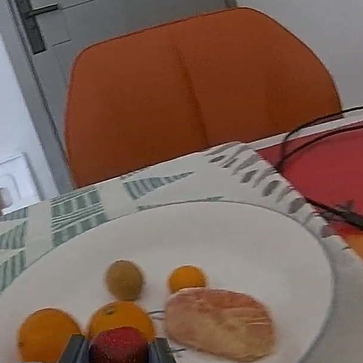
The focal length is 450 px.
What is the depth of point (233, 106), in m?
0.75
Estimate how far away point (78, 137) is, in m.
0.70
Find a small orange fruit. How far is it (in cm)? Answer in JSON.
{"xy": [186, 278], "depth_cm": 27.0}
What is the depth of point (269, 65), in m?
0.71
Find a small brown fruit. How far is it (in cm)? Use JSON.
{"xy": [124, 278], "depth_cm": 29.1}
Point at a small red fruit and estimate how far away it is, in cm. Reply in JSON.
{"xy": [119, 358], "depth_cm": 12.3}
